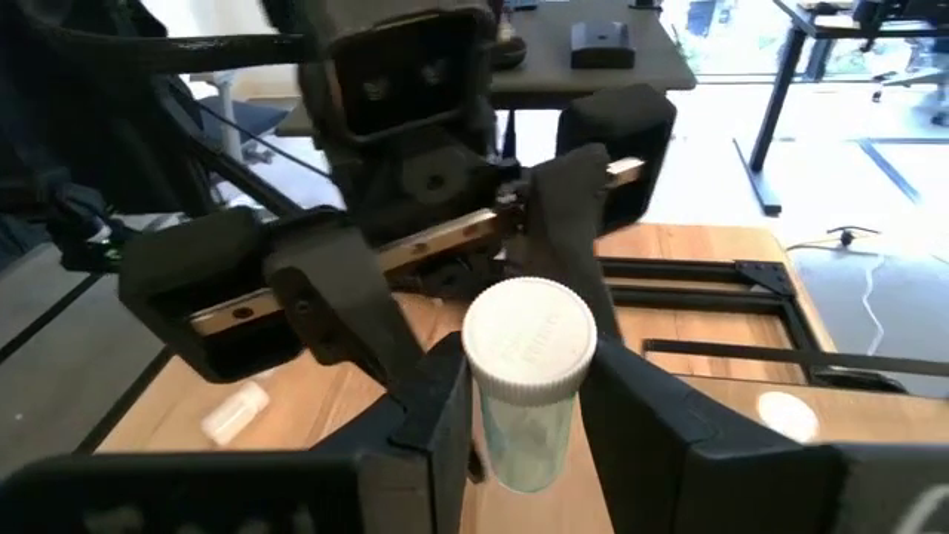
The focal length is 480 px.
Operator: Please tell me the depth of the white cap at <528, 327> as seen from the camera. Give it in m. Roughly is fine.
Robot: 0.09 metres
